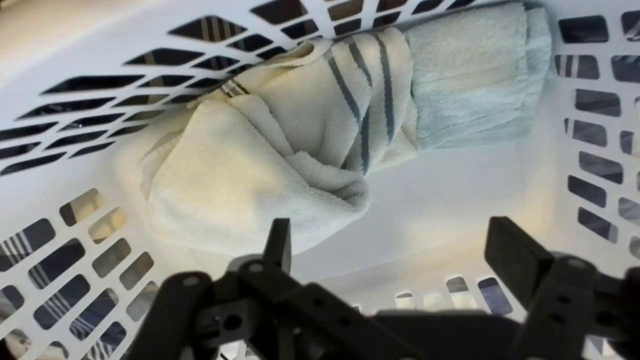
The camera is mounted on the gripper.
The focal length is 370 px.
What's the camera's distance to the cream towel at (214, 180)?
Approx. 31.4 centimeters.
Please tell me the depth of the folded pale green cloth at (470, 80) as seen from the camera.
Approx. 34.8 centimeters.
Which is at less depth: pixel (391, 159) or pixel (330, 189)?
Pixel (330, 189).
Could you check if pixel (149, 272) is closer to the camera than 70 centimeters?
Yep.
